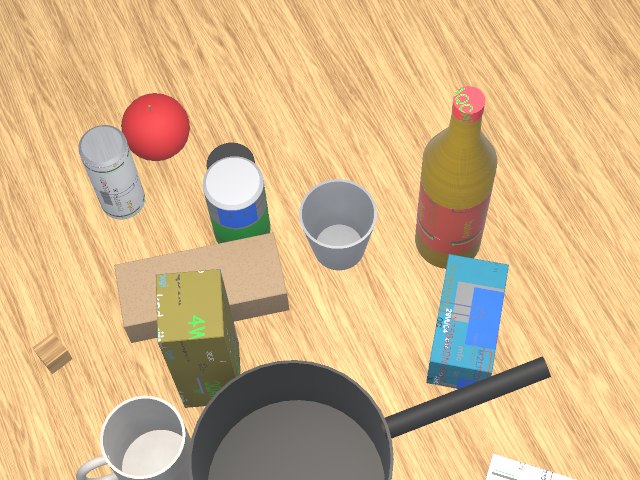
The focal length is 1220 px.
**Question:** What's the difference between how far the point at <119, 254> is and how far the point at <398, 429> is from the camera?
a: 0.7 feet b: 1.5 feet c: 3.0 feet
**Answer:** a

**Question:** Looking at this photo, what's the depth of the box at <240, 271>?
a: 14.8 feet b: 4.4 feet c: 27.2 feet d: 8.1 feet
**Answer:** b

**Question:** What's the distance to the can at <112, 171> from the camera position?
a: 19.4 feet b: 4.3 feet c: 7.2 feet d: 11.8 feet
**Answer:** b

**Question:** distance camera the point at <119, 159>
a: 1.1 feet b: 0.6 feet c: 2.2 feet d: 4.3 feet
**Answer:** d

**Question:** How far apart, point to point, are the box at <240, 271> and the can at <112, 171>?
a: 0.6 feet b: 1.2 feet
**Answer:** a

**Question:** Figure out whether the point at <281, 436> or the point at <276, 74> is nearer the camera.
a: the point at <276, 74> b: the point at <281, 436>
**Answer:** b

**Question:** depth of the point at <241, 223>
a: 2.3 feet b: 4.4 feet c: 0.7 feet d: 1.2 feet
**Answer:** b

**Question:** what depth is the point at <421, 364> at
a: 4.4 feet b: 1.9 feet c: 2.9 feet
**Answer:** a

